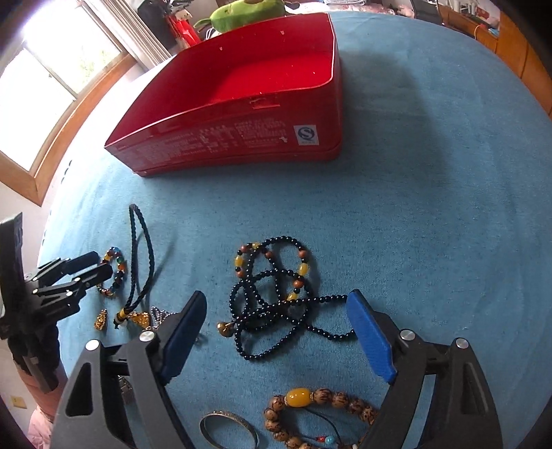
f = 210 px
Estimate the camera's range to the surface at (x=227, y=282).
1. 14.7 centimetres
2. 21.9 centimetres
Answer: 1
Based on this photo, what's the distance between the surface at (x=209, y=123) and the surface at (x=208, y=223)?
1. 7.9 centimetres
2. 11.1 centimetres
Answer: 1
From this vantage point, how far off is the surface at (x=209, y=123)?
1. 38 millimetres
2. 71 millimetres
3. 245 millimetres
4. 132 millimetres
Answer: 4
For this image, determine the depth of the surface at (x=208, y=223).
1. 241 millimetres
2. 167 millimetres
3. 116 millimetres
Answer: 2
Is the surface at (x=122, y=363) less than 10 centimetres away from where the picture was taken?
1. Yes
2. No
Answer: 1
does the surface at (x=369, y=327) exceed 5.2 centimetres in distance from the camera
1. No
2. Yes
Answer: 2
